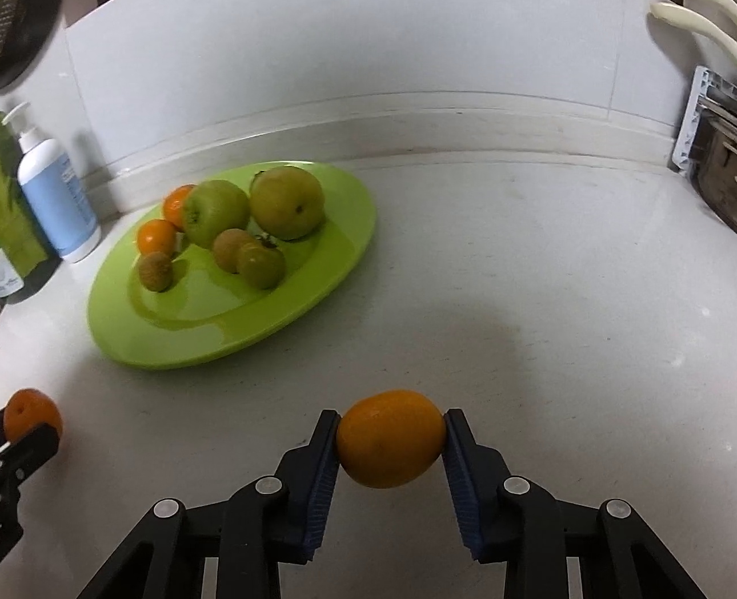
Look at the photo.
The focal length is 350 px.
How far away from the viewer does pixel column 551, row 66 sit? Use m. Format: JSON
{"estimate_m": 0.276}

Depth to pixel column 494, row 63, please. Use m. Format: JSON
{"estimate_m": 0.278}

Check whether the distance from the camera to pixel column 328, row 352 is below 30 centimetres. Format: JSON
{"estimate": true}

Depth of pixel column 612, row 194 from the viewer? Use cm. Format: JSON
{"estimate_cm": 27.3}

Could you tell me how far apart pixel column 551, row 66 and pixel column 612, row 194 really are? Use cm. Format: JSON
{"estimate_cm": 15.2}

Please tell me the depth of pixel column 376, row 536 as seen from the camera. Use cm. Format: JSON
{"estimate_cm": 11.1}

